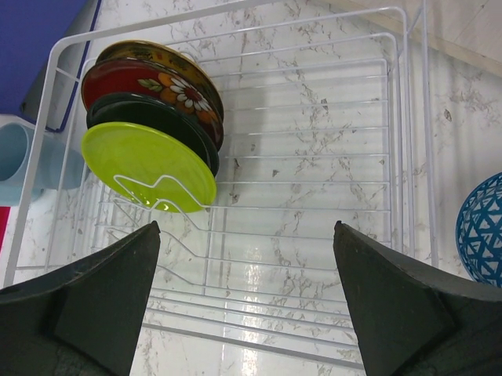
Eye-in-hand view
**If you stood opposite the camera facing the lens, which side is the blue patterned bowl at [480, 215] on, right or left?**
Left

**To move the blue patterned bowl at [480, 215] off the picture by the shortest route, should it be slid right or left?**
Right

